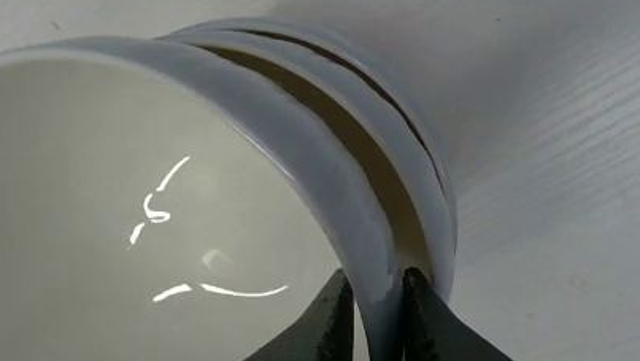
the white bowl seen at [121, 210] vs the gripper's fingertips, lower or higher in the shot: higher
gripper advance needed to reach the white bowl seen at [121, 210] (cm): 3.2
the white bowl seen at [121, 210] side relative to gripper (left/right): left
